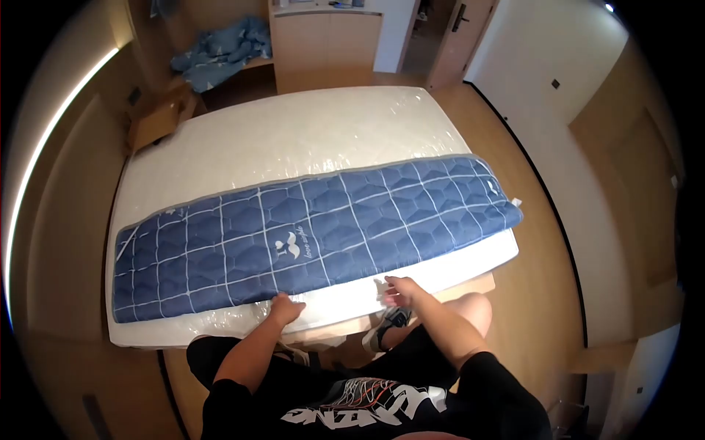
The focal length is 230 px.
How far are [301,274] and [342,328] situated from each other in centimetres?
35.4

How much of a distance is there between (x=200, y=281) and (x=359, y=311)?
525 mm

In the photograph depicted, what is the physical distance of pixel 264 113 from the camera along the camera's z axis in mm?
928

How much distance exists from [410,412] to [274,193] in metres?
0.734

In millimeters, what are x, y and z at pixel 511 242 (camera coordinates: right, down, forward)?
(745, 35, 822)

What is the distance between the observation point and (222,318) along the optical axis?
61.4 cm

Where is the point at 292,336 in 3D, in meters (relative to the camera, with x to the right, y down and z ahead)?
(-0.221, 0.418, 0.839)

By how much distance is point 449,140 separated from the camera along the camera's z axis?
0.974 m

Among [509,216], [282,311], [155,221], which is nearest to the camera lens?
[282,311]

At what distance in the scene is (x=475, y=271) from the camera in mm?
840

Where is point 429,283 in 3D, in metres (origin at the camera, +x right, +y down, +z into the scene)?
(0.345, 0.203, 0.871)

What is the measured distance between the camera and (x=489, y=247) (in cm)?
82.9

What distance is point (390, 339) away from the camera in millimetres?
741

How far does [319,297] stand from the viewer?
681 mm

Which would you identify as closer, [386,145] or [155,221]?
[155,221]

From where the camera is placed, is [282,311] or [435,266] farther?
[435,266]

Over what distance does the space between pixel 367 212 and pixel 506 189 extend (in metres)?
1.501

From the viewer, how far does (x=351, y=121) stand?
95.1 cm

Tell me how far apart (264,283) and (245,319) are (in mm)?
139

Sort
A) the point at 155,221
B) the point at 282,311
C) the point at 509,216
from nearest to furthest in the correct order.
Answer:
1. the point at 282,311
2. the point at 155,221
3. the point at 509,216

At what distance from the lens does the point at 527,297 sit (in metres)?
1.175

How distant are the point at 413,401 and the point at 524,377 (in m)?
1.408

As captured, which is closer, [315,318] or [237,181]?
[315,318]
